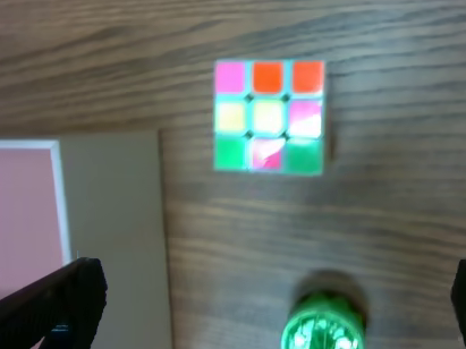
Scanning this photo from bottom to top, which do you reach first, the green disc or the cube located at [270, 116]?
the green disc

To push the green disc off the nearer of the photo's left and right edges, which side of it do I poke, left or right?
left

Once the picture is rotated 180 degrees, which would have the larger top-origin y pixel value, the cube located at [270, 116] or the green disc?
the cube

